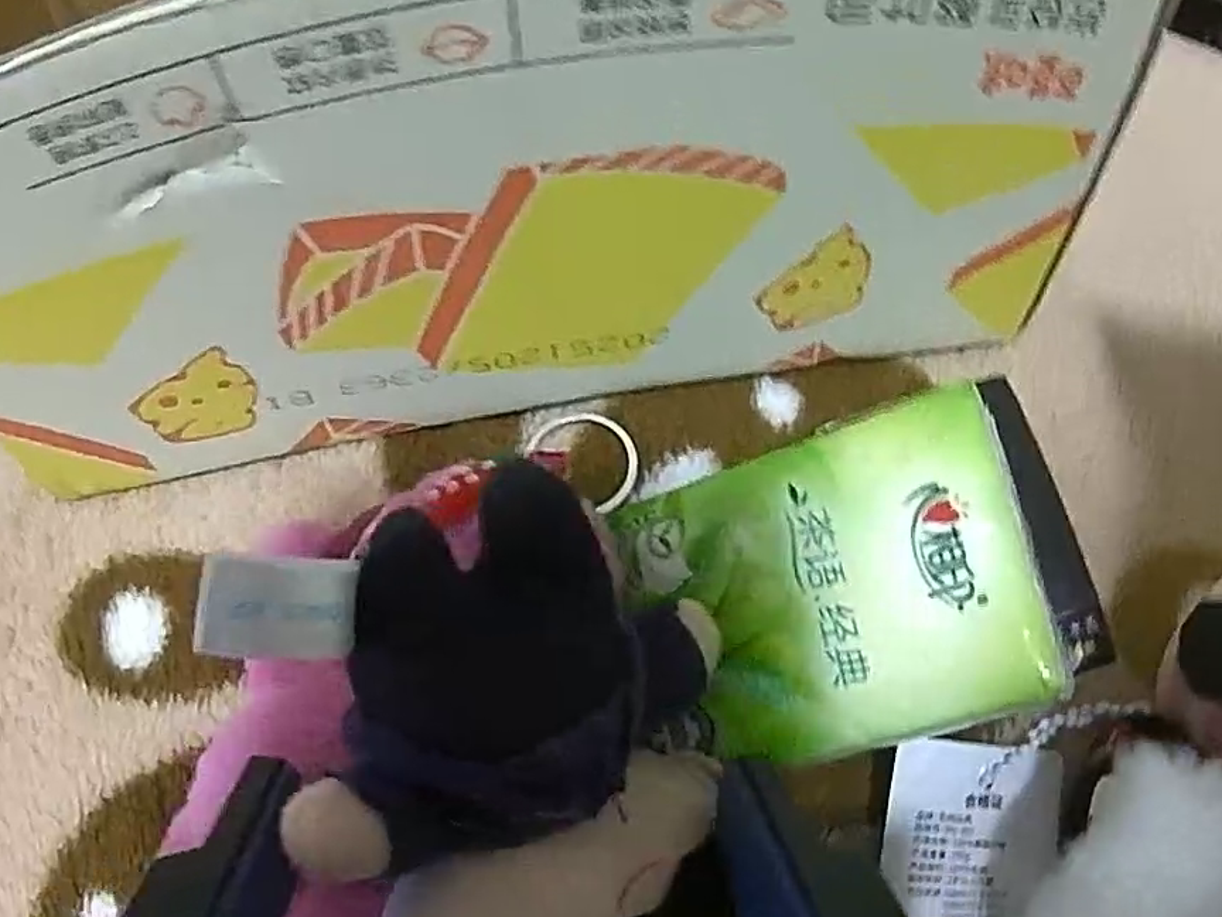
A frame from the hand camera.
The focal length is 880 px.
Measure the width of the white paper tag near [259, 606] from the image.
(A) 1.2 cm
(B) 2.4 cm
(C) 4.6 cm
(A) 1.2 cm
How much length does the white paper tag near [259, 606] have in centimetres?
1.9 cm
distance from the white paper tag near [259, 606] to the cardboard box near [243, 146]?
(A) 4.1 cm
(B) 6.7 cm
(B) 6.7 cm
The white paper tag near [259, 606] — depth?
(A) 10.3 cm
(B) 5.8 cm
(A) 10.3 cm
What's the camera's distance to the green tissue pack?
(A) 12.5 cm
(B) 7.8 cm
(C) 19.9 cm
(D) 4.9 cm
(A) 12.5 cm
